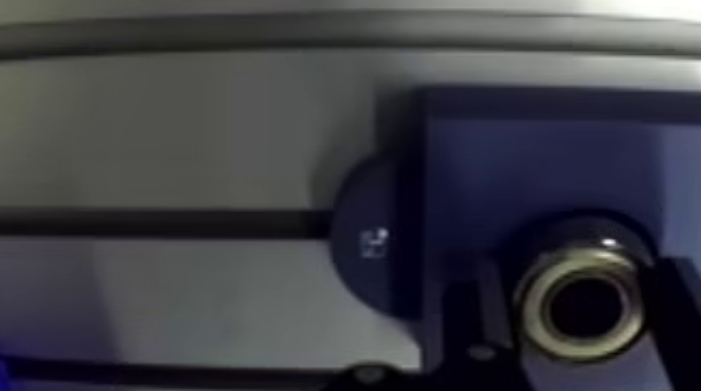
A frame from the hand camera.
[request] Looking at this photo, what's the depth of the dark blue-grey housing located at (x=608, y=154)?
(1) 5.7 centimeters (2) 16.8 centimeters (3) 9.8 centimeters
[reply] (2)
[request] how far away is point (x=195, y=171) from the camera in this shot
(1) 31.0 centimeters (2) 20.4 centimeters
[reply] (2)
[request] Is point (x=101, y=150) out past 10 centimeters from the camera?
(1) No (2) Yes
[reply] (2)
